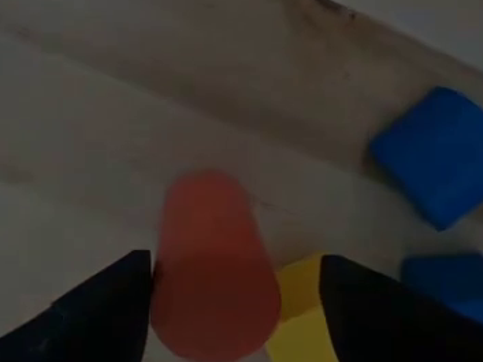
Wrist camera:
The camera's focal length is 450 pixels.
> In the camera image, is it false that the yellow block at <305, 333> isn't on the upright red block at <212, 265>'s left?
No
> If the wrist camera were aimed at the upright red block at <212, 265>, which way should it pan to aim at the yellow block at <305, 333>, right or left?
Right
> Discarding the one that sits lower in the picture, which of the upright red block at <212, 265> or the yellow block at <305, 333> is kept?
The upright red block
